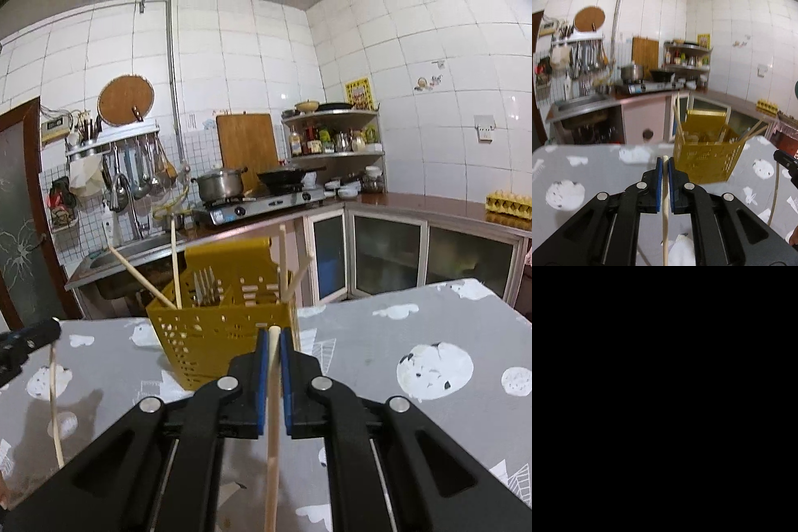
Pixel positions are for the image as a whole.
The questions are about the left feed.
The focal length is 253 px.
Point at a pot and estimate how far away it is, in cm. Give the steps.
Location: (218, 185)
Edges: (198, 191), (242, 182)
Apparent span = sqrt((242 - 198)^2 + (191 - 182)^2) = 45 px
Real span ≈ 23.3 cm
Distance = focal length * real span / apparent span = 253 * 23.3 / 45 = 131.0 cm
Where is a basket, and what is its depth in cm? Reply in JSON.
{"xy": [223, 340], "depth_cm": 23.9}
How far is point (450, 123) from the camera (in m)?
1.096
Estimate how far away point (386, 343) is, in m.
0.309
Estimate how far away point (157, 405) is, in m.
0.065
